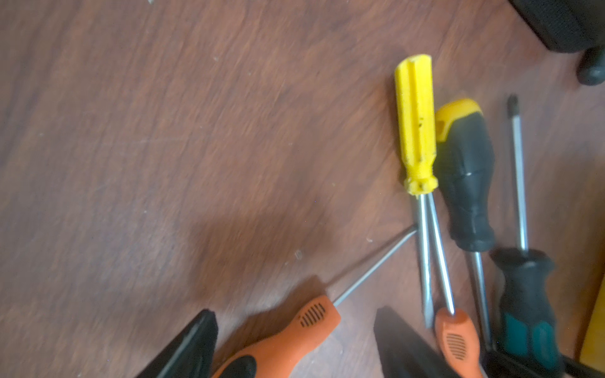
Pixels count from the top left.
Which is at less depth: pixel (401, 22) or pixel (173, 12)? Tell me briefly.
=> It looks like pixel (173, 12) is nearer.
At what distance from the camera does the orange-handled screwdriver located at (295, 336) appear? Tell me briefly.
=> That's 11 cm.
Estimate how far the orange-handled screwdriver located at (295, 336) lies from pixel (173, 12) in the physical scene. Tell me briefly.
=> About 15 cm.
Pixel (507, 291) is how far from the camera? Tell me briefly.
=> 14 cm or so.
Estimate how far from the lens pixel (47, 41) is. Tell me briefly.
=> I'd estimate 8 cm.
what depth is pixel (135, 230) at
Tell me briefly.
=> That's 10 cm.
